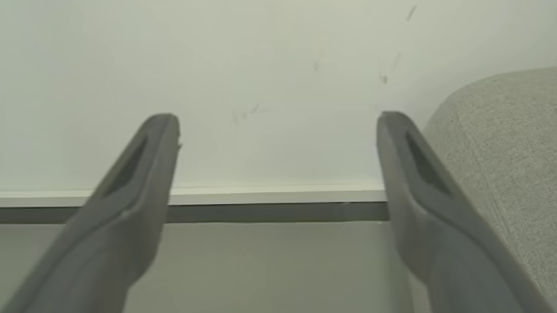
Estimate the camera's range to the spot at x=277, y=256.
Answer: The camera is separated from the spot at x=277, y=256 by 76.4 cm.
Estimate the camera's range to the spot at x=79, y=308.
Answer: The camera is separated from the spot at x=79, y=308 by 7.2 cm.
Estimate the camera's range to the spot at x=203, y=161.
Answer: The camera is separated from the spot at x=203, y=161 by 75.7 cm.
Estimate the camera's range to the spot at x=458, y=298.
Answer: The camera is separated from the spot at x=458, y=298 by 7.4 cm.
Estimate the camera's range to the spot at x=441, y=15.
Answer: The camera is separated from the spot at x=441, y=15 by 59.0 cm.
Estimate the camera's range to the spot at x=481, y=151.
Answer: The camera is separated from the spot at x=481, y=151 by 41.3 cm.
